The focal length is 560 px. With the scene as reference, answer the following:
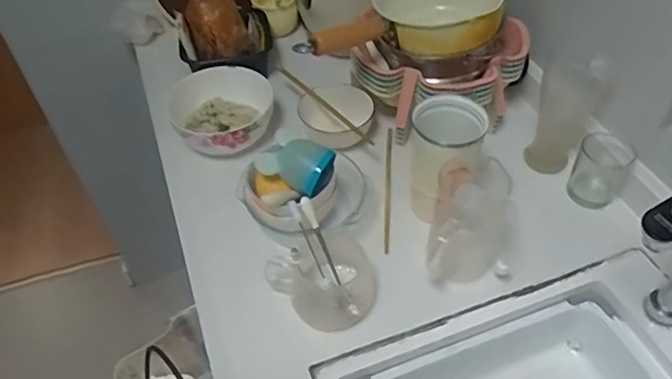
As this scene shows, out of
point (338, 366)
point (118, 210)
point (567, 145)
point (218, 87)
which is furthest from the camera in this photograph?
point (118, 210)

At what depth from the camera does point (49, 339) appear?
5.427ft

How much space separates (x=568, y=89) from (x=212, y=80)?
0.509m

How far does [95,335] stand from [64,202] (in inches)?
15.78

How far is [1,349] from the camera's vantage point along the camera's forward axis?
64.23 inches

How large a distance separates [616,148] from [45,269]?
60.75 inches

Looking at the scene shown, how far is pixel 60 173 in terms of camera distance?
1639 millimetres

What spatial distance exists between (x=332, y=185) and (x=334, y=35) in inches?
7.23

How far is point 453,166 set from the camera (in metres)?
0.645

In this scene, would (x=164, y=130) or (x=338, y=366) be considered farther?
(x=164, y=130)

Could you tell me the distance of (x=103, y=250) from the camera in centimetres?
162.8

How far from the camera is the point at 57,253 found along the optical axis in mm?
1635

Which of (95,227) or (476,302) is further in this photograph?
(95,227)

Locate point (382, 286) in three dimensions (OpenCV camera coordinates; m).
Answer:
(0.059, 0.121, 0.697)

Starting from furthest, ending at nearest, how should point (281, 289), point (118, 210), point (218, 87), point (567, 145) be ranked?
1. point (118, 210)
2. point (218, 87)
3. point (567, 145)
4. point (281, 289)

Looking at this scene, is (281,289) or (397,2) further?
(397,2)

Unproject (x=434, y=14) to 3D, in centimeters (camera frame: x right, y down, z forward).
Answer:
(14.9, -26.3, 84.1)

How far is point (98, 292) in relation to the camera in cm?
163.1

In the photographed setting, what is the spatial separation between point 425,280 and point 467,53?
31.7 cm

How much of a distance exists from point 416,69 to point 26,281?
1403 mm

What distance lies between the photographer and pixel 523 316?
2.239 ft

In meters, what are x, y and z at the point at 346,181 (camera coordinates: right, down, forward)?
(0.016, -0.013, 0.847)

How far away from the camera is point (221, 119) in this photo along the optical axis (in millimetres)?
845
